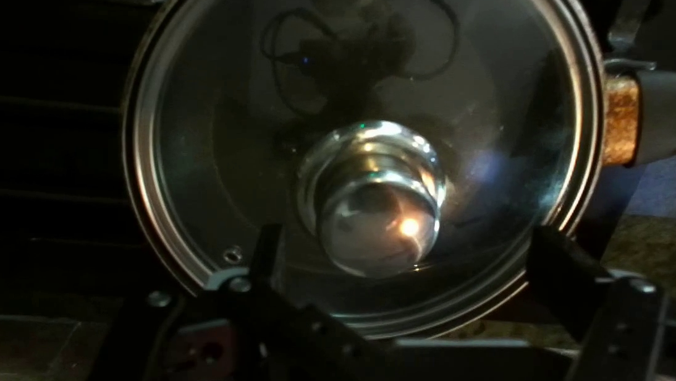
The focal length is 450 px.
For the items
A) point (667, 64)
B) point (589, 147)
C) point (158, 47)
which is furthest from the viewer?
point (667, 64)

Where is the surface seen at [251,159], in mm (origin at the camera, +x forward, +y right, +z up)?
(203, -39, 14)

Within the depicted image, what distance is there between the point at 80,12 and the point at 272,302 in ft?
0.636

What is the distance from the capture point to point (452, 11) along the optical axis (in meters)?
0.179

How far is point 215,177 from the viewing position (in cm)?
20.5

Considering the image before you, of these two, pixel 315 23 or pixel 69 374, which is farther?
pixel 69 374

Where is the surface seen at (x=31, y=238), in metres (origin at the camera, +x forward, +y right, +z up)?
(0.267, -0.186, -0.029)

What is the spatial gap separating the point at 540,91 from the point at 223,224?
150mm

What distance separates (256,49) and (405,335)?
15.2 centimetres

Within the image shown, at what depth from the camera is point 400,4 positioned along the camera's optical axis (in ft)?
0.582

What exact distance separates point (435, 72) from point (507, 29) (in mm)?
31

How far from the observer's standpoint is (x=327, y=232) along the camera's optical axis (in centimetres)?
15.6

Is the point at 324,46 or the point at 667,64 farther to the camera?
the point at 667,64

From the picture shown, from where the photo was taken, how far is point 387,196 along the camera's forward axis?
0.151 m

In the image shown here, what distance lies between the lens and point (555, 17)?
0.171 m

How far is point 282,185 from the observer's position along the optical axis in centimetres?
20.8

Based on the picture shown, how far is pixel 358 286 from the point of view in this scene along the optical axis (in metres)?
0.226

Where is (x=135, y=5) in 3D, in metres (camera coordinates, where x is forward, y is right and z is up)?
(0.204, -0.093, 0.084)

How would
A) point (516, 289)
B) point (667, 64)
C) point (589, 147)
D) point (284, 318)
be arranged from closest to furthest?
point (284, 318) → point (589, 147) → point (516, 289) → point (667, 64)

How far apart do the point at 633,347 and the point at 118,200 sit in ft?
0.782

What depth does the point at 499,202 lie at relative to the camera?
0.217 meters

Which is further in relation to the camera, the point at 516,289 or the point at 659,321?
the point at 516,289

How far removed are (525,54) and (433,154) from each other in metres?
0.055
